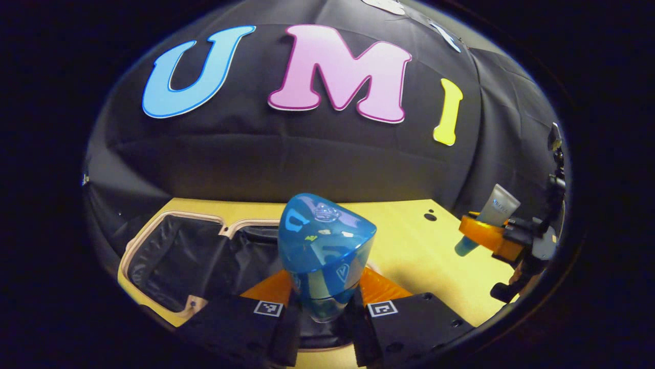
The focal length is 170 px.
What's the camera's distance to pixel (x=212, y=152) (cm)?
Close to 34.0 cm.
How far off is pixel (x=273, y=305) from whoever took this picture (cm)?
Pixel (x=273, y=305) sits about 6.1 cm away.
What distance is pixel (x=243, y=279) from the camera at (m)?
It's 0.229 m away.
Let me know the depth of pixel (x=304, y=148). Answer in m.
0.393 m from the camera.
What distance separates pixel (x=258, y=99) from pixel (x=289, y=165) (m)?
I'd say 0.207 m.
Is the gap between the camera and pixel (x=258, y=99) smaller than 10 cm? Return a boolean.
false
